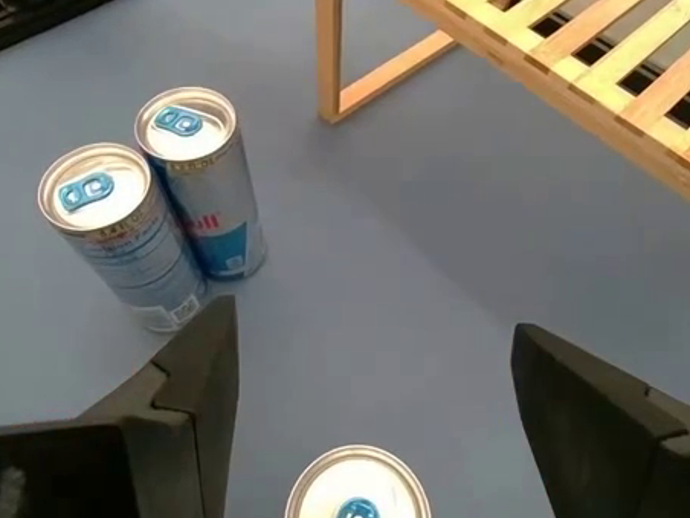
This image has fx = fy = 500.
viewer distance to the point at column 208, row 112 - 27 centimeters.
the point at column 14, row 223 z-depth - 38 centimeters.
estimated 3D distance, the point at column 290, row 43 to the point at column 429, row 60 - 14 centimeters.
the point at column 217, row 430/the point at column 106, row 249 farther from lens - The point at column 106, row 249.
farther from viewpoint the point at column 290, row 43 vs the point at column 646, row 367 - The point at column 290, row 43.
